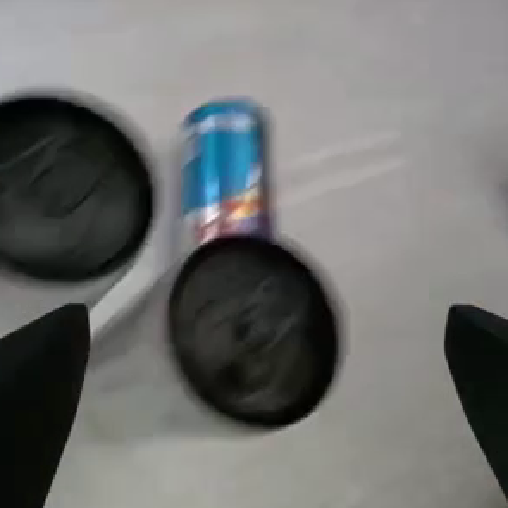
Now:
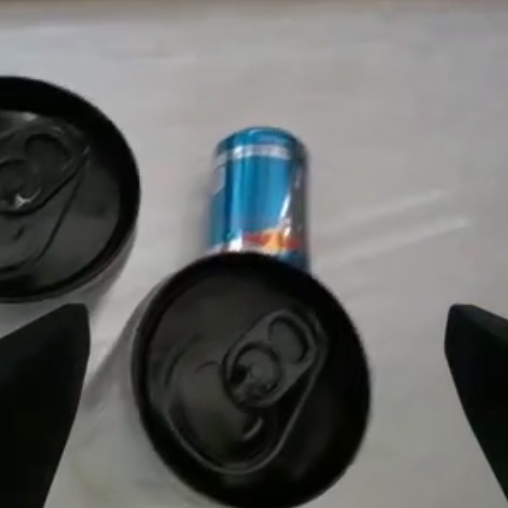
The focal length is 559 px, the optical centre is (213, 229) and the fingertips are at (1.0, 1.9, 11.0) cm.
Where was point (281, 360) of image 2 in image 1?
[274, 316]
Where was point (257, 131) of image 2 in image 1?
[222, 104]
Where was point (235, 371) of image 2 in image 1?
[242, 326]
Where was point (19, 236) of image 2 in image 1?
[65, 231]
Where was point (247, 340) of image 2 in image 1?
[248, 302]
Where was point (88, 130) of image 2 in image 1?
[104, 139]
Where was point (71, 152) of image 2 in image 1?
[93, 160]
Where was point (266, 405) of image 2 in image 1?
[266, 350]
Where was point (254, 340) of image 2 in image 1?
[253, 302]
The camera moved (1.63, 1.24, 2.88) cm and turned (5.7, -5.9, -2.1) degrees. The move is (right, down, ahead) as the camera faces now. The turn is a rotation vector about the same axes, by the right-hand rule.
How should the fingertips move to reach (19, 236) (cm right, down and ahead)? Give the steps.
In image 1: (65, 231)
Lens distortion: small
Without the rotation = (65, 231) rotated by (-5.7, 5.9, 2.1) degrees = (124, 282)
Disparity in x = 124 − 19 = 105 px
Pixels from centre = 124 − 213 = -89 px
Depth = (focal length × move right − pixels from centre × move ahead) ÷ disparity = (559 × 1.63 − (-89) × 2.88) ÷ 105 = (911.17 − (-256.32)) ÷ 105 = 1167.49 ÷ 105 = 11.1 cm
Right of the camera = (x − centre x) × depth ÷ focal length = (19 − 213) × 11.1 ÷ 559 = -3.9 cm
Down from the camera = (y − centre y) × depth ÷ focal length = (236 − 229) × 11.1 ÷ 559 = 0.1 cm
From the fingertips = (right, down, depth) − fingertips = (-3.9, 0.1, 11.1) − (1.0, 1.9, 11.0) = (-4.9, -1.8, 0.1) cm
Between the fingers? maybe
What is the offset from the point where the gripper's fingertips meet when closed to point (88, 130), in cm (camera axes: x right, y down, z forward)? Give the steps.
In image 1: (104, 139)
Lens distortion: small
Without the rotation = (104, 139) rotated by (-5.7, 5.9, 2.1) degrees = (166, 193)
Disparity in x = 166 − 88 = 78 px
Pixels from centre = 166 − 213 = -47 px
Depth = (focal length × move right − pixels from centre × move ahead) ÷ disparity = (559 × 1.63 − (-47) × 2.88) ÷ 78 = (911.17 − (-135.36)) ÷ 78 = 1046.53 ÷ 78 = 13.4 cm
Right of the camera = (x − centre x) × depth ÷ focal length = (88 − 213) × 13.4 ÷ 559 = -3.0 cm
Down from the camera = (y − centre y) × depth ÷ focal length = (130 − 229) × 13.4 ÷ 559 = -2.4 cm
From the fingertips = (right, down, depth) − fingertips = (-3.0, -2.4, 13.4) − (1.0, 1.9, 11.0) = (-4.0, -4.3, 2.4) cm
Between the fingers? no
